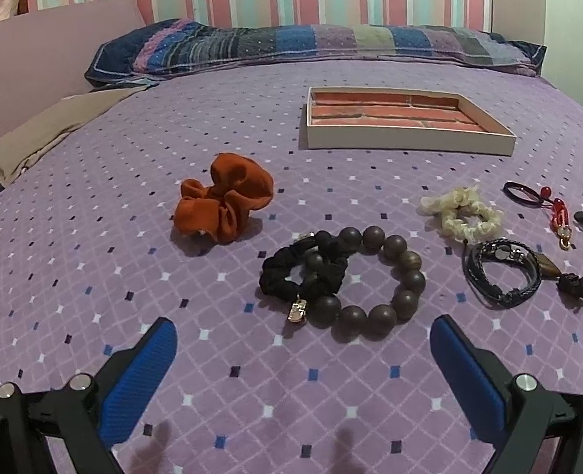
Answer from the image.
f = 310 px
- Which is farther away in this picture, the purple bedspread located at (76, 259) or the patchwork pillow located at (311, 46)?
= patchwork pillow
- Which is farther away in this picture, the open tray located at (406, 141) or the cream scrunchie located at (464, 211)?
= open tray
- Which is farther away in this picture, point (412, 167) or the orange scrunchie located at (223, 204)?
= point (412, 167)
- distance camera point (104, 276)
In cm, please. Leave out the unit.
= 24.7
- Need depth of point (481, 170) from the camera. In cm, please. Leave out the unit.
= 34.3
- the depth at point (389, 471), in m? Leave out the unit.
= 0.131
